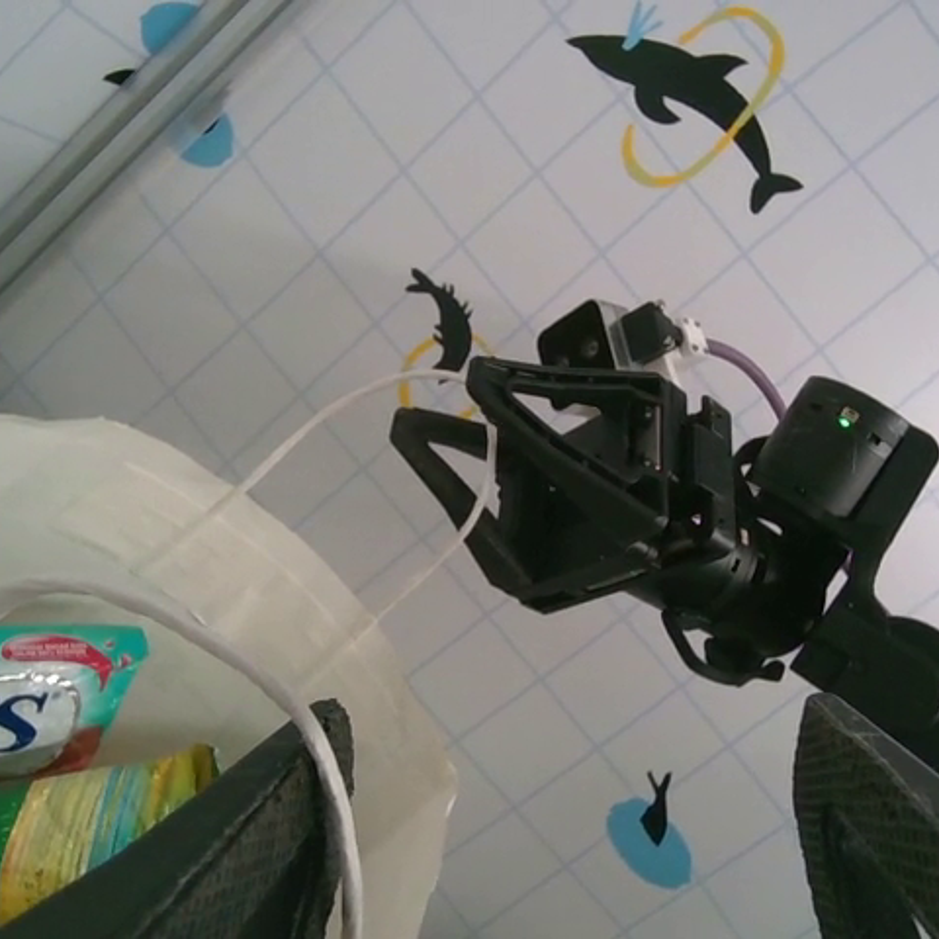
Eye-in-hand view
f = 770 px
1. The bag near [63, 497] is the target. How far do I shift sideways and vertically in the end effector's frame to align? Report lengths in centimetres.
17.1 centimeters left; 5.3 centimeters down
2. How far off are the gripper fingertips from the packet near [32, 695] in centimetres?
roughly 22.3 centimeters
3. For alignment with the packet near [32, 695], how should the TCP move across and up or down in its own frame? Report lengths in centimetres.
16.8 centimeters left; 9.8 centimeters down
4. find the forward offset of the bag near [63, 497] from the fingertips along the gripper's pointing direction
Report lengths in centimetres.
roughly 15.4 centimeters
